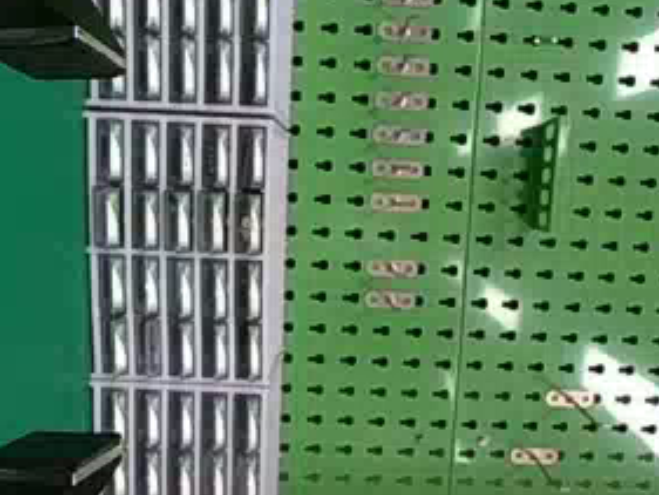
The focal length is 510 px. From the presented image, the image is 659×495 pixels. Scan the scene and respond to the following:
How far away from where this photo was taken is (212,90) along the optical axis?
61.7cm

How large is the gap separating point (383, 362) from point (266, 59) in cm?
47.9

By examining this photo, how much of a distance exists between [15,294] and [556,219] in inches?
25.72

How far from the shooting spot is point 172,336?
64.4 centimetres

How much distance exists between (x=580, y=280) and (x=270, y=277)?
18.88 inches

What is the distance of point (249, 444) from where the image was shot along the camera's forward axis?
648 mm

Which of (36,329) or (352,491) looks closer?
(36,329)

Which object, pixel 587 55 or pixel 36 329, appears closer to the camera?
pixel 36 329

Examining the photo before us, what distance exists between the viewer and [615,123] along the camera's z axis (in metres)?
0.73

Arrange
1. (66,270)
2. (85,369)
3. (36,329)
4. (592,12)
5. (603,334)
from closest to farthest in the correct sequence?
(36,329), (66,270), (85,369), (592,12), (603,334)

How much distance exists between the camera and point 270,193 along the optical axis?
2.097 feet

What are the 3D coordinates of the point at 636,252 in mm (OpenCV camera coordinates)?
(478, 7, 752)

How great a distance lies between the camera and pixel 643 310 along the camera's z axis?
762 millimetres

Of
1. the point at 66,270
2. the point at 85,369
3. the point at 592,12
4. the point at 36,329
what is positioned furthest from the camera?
the point at 592,12

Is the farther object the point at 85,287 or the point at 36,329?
the point at 85,287

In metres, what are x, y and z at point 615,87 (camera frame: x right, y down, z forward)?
(0.429, -0.239, 0.729)

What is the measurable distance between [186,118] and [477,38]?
433 millimetres

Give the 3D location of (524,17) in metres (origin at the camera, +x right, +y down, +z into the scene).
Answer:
(0.286, -0.338, 0.727)

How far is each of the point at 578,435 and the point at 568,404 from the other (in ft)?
0.18

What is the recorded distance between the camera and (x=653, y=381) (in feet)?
2.53

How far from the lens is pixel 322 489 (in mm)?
817

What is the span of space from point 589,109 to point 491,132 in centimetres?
15.3

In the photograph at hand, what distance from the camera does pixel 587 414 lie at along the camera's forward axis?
782mm
